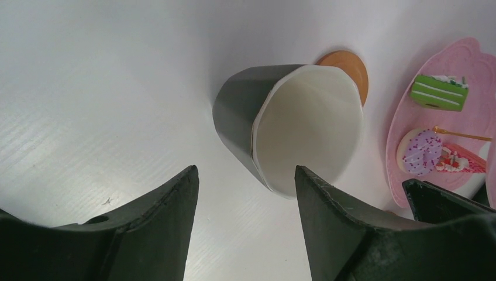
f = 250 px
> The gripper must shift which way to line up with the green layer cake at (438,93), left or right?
That's right.
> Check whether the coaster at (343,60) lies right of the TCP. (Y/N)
Y
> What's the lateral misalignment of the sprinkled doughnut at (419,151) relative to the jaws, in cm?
About 22.9 centimeters to the right, I think.
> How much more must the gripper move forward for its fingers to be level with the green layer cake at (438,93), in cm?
16.5 centimeters forward.
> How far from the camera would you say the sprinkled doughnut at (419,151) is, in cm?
The depth is 33.4 centimeters.
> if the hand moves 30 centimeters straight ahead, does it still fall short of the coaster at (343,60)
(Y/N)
N
